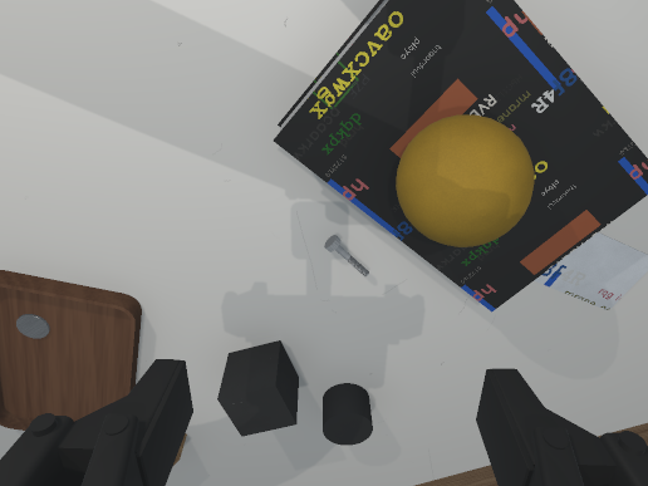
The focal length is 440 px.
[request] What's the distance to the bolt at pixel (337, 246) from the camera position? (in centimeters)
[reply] About 30.6 cm.
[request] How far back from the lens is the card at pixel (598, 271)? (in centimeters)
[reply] 33.2 cm.
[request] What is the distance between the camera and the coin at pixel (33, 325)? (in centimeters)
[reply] That's 34.9 cm.
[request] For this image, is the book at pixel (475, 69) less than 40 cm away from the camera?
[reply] Yes.
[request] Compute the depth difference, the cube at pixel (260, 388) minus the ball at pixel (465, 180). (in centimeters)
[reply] Roughly 13.9 cm.
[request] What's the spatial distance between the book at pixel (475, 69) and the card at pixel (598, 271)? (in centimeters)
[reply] Approximately 20.2 cm.
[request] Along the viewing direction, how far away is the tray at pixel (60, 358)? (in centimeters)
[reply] 37.1 cm from the camera.
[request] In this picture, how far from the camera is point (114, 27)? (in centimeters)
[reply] 24.1 cm from the camera.
